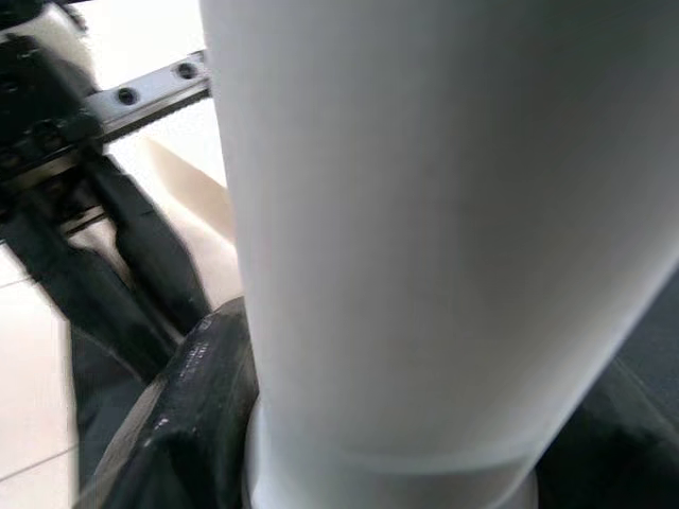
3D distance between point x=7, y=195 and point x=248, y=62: 0.12 m.
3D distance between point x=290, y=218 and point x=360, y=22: 0.02 m.
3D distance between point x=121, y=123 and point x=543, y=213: 0.13 m.
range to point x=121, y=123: 0.13 m.
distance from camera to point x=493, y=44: 0.04 m.
